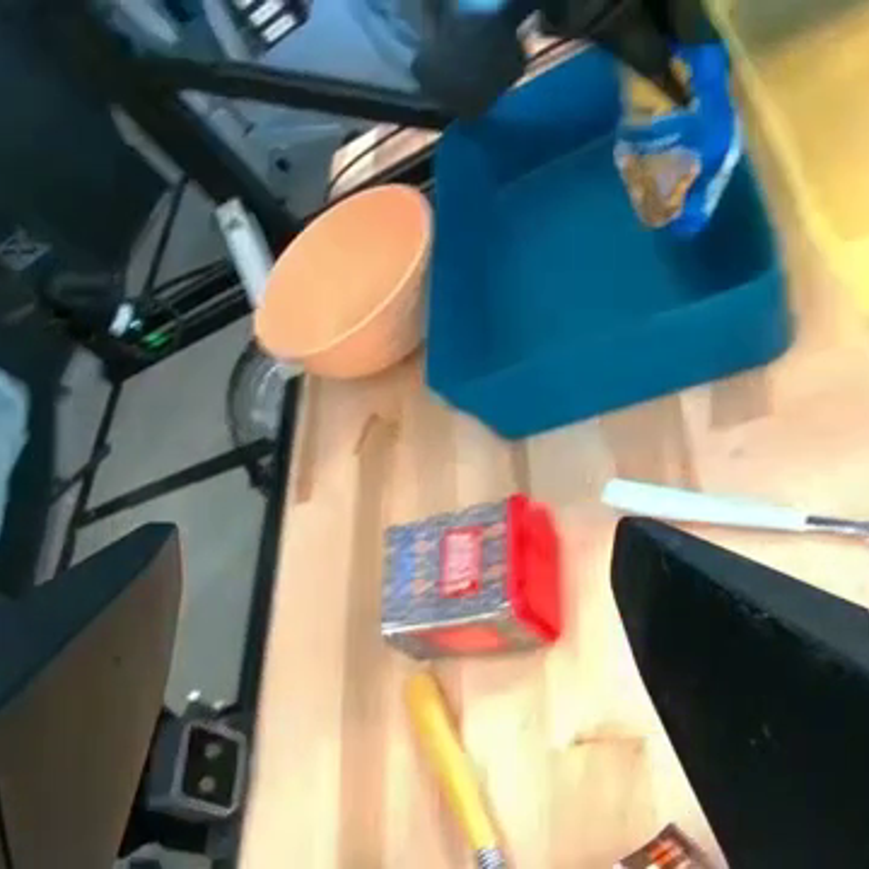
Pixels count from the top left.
**which one's closer to the fingertips, the snack packet or the blue bin at (609, 266)?**
snack packet

**Toward the snack packet at (669, 133), how far does the spice tin at (464, 580) need to go in each camera direction: left/right, up/down, forward/back? Report lengths in cm. Roughly is fine. Count left and up and forward as positive.**
[-10, 22, 0]

